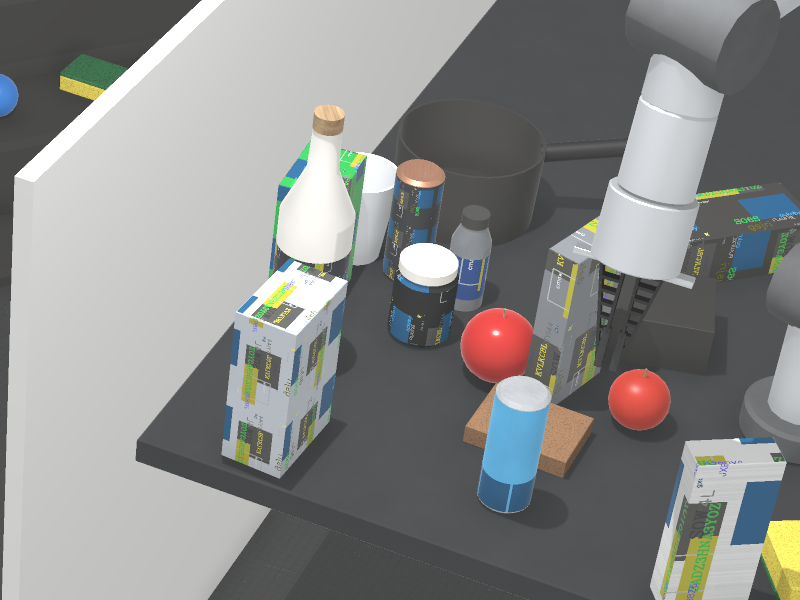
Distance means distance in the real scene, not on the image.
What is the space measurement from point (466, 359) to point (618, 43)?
0.803 metres

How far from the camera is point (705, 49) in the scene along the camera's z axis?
185.0cm

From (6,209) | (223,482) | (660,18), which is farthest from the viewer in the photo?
(6,209)

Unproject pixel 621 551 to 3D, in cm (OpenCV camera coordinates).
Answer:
(21.2, 24.1, 222.2)

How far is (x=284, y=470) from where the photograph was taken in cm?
225.3

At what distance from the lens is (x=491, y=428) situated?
220.5 cm

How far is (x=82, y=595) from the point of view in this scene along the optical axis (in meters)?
2.630

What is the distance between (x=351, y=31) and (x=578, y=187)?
0.393m

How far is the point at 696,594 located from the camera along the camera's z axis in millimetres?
2153

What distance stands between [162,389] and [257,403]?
18.94 inches

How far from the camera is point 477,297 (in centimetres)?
251.1

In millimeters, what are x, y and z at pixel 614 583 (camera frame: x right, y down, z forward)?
(202, 267, 2184)

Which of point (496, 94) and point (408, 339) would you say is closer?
point (408, 339)

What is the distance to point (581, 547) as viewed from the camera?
2.220 metres

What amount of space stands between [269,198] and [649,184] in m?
0.989

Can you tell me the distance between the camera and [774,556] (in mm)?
2198

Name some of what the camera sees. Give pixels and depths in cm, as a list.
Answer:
- box (718, 519): 210.0 cm
